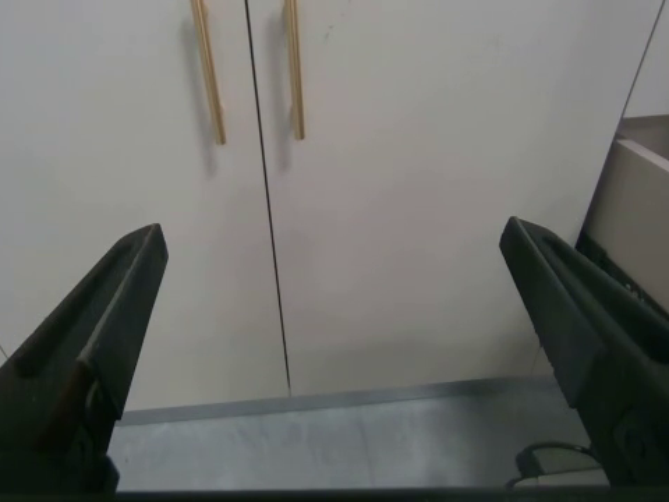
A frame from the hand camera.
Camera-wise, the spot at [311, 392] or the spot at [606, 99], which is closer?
spot at [606, 99]

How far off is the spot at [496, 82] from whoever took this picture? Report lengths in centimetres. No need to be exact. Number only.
49

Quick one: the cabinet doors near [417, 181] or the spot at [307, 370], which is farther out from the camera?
spot at [307, 370]

